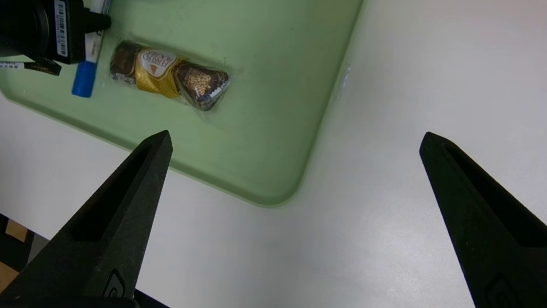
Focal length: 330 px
Identify whichever of point (327,150) and point (467,197) lies farther from the camera.
=> point (327,150)
How far into the scene is point (329,263), counting from the camera? Report lengths in centimetres.
=> 29.0
Is point (473,223) out past 10 centimeters from the camera?
=> No
Point (514,276) is how far from the camera? Report lengths in centimetres.
=> 6.7
Measure how far point (467,197) and point (514,276) are from each other. Report lengths in centimetres.
=> 2.2
What is the true 3D distance from point (327,150) to point (473,223)? Report lengths in centimetres.
=> 20.6
the depth at point (326,166)? Report lengths in centimetres.
=> 28.7
